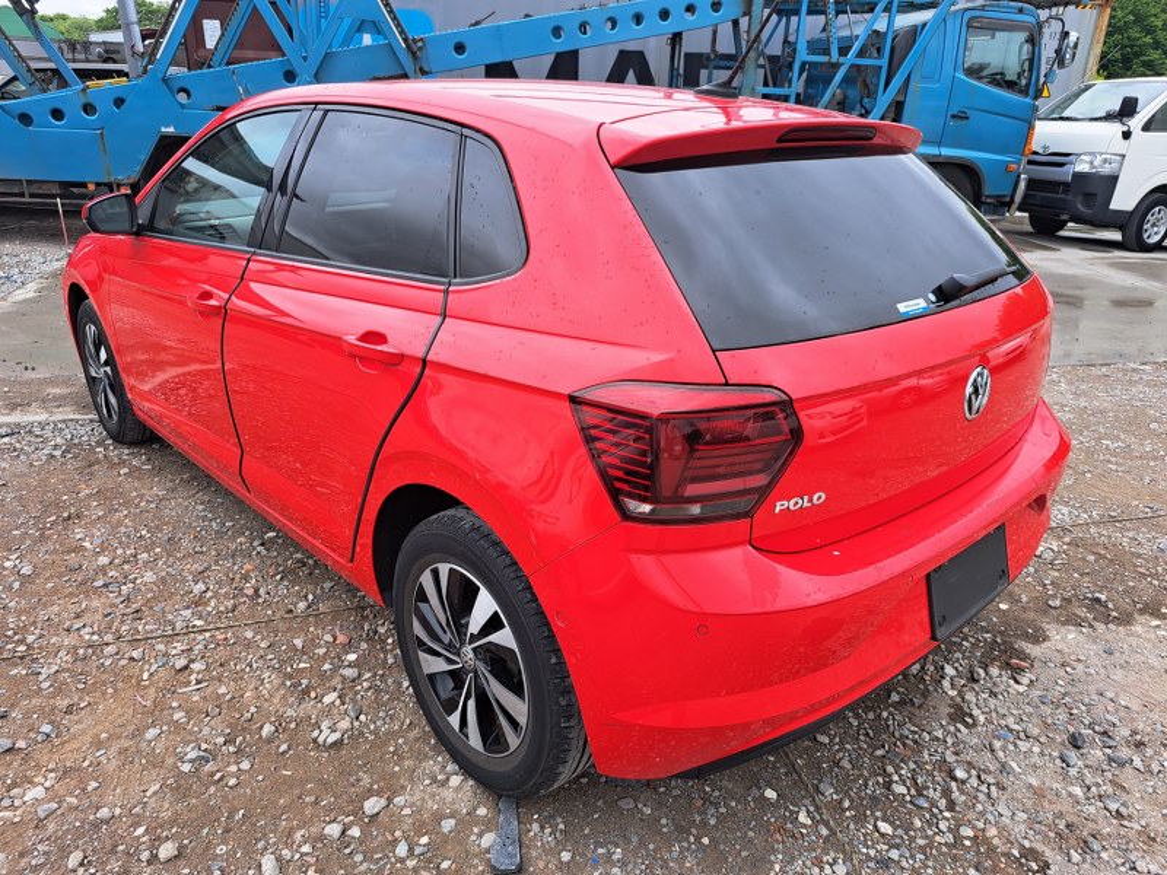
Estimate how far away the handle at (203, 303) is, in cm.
228.7
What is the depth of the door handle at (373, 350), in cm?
164.7
